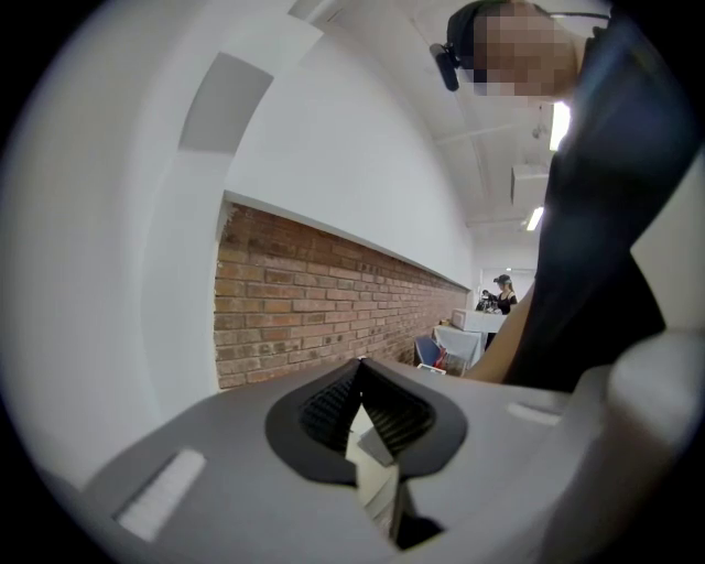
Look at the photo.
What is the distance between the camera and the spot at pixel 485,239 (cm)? 382.4
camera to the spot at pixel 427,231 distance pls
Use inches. 53.2
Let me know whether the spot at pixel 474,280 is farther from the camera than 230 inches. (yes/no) no
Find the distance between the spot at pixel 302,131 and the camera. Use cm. 47.3
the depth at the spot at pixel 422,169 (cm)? 127.0
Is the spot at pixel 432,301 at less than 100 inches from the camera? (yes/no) yes
